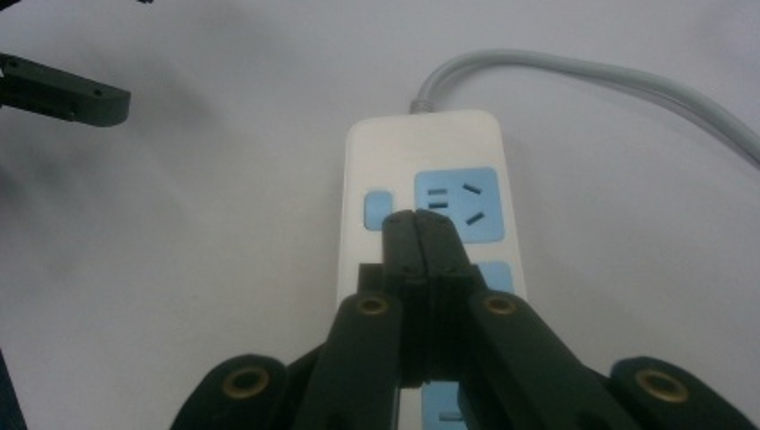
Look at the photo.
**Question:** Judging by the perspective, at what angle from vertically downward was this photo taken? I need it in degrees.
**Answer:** 26 degrees.

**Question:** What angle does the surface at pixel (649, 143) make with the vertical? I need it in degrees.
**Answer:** 90 degrees.

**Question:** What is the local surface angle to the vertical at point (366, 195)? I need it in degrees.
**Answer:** 87 degrees.

